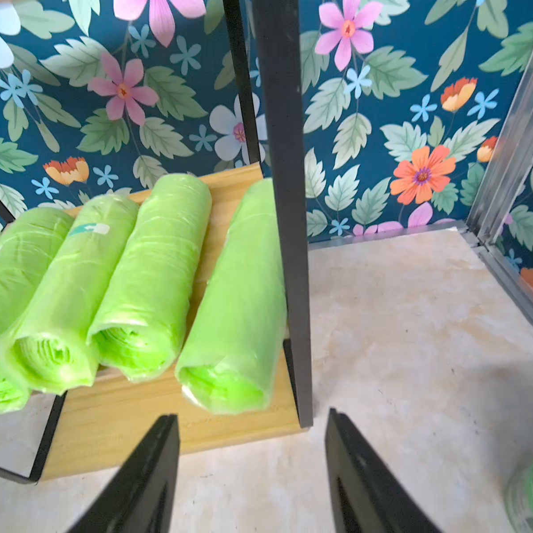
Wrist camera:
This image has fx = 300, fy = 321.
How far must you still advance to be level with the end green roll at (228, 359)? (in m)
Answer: 0.035 m
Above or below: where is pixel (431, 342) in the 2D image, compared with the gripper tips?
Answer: above
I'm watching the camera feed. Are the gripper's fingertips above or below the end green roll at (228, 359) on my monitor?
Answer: below
